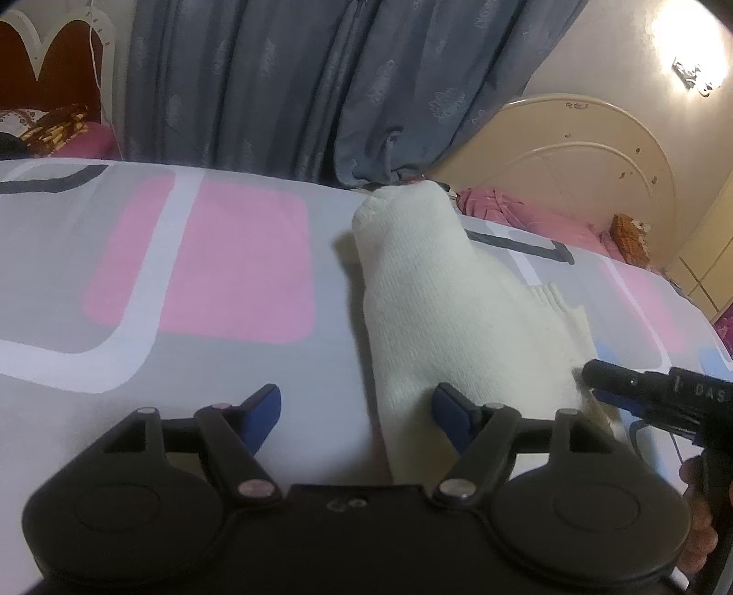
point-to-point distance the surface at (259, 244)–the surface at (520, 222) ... 122.9 cm
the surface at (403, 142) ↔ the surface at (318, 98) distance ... 30.6 cm
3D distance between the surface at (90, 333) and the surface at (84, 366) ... 2.1 cm
